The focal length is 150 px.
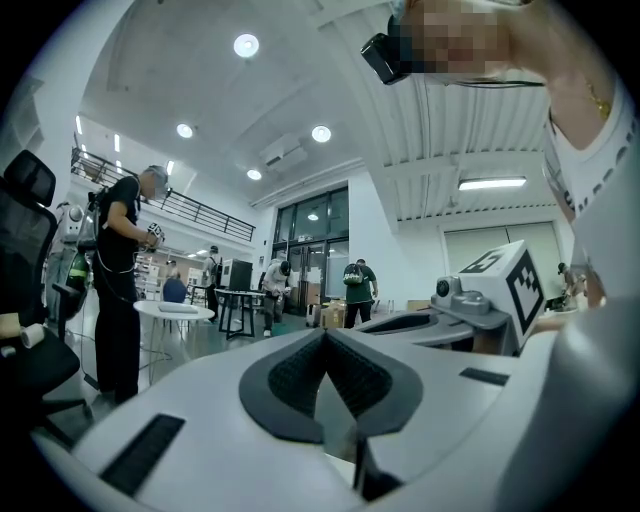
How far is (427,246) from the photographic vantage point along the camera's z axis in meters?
2.964

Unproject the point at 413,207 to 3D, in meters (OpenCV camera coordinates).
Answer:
(1.931, -0.964, 2.738)

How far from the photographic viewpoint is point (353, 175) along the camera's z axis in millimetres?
4297

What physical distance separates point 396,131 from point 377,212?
2.488 metres

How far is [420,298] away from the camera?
280.9 centimetres

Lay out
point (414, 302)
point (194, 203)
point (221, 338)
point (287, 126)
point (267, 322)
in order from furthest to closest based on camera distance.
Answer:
point (194, 203)
point (287, 126)
point (414, 302)
point (267, 322)
point (221, 338)

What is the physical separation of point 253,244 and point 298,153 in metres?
3.882

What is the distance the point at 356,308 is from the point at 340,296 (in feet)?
4.135

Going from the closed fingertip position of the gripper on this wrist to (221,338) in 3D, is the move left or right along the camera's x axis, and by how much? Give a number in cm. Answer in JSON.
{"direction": "left", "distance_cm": 146.4}

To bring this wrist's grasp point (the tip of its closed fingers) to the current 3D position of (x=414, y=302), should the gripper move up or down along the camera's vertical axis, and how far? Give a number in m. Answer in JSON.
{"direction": "down", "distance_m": 0.982}

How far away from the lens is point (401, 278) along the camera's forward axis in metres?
3.107

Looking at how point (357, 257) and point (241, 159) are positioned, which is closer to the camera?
point (357, 257)

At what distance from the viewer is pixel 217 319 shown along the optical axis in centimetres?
255.6

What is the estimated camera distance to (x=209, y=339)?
66.81 inches

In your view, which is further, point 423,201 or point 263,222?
point 263,222

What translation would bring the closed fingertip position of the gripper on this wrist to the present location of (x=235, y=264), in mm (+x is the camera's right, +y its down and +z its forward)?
(-1228, 96, 1911)

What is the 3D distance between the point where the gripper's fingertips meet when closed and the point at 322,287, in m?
4.284

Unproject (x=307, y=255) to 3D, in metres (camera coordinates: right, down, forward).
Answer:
(-0.397, 0.042, 4.908)

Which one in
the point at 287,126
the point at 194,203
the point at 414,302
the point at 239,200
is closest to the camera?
the point at 414,302

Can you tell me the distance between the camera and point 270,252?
18.445ft

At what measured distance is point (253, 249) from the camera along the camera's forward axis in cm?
591.8

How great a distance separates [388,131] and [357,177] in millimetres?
3049

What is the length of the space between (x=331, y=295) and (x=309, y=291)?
74.3 centimetres

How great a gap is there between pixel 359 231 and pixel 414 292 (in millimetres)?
1991

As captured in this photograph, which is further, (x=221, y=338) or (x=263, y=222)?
(x=263, y=222)

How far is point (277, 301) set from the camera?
8.349 ft

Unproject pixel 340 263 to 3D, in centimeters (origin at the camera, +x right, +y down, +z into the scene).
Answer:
(60.0, 26.8, 428.9)
